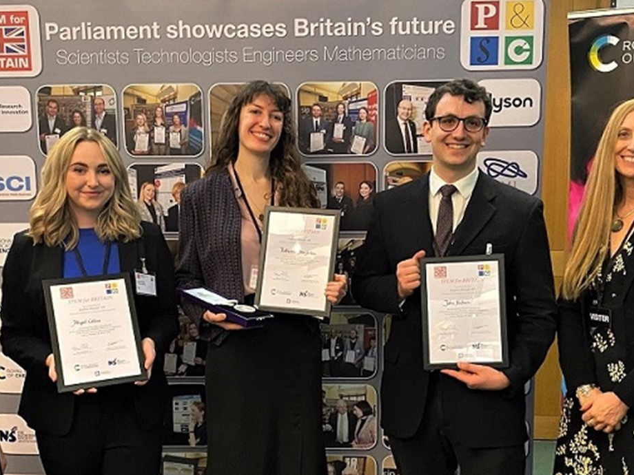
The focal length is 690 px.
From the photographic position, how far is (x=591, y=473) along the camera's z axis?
228 centimetres

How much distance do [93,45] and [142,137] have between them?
46 cm

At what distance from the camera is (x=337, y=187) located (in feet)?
10.3

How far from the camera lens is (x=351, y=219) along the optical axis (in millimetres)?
3128

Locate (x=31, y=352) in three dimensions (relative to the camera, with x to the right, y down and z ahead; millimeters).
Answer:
(-949, 383, 2230)

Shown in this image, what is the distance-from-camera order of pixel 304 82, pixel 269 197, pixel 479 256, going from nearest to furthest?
pixel 479 256
pixel 269 197
pixel 304 82

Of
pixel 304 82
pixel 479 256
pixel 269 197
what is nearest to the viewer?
pixel 479 256

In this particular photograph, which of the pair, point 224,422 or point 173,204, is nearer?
point 224,422

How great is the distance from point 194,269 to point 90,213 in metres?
0.44

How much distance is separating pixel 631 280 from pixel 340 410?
1.55 metres

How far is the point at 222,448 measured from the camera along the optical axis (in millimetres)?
2536

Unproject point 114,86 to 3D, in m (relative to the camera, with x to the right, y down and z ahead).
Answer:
(-0.92, -0.69, 3.08)

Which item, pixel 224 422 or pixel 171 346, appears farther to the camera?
pixel 171 346

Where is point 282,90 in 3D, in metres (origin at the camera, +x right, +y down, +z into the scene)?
(-0.13, -0.56, 2.62)

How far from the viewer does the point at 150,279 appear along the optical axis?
7.75ft

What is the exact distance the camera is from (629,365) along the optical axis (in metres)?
2.20

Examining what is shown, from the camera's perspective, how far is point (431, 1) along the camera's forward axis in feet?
9.86

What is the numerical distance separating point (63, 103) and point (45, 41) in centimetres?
28

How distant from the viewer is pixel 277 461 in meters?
2.55

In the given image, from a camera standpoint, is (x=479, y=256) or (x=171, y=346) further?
(x=171, y=346)

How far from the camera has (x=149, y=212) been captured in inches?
124

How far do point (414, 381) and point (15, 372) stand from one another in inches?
81.4

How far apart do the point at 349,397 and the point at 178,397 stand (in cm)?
82
